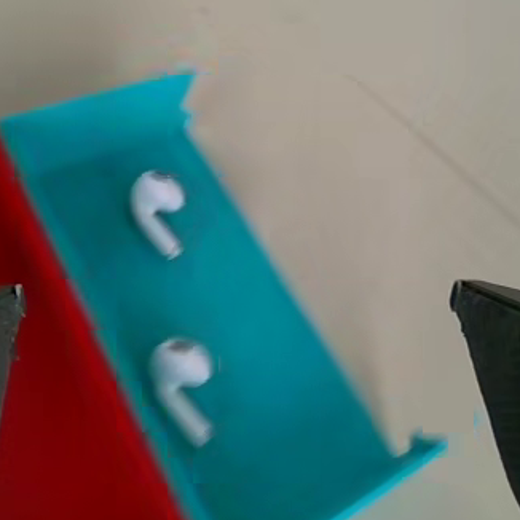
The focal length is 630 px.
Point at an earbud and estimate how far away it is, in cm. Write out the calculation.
Position in the image: (157, 193)
Edges: (157, 173), (157, 249)
Apparent size = 249 - 173 = 76 px
Actual size ≈ 2.8 cm
Distance from the camera = focal length * actual size / apparent size = 630 * 2.8 / 76 = 23.2 cm
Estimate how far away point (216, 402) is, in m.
0.208
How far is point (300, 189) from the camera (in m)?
0.274
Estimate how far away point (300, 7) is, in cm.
33.3
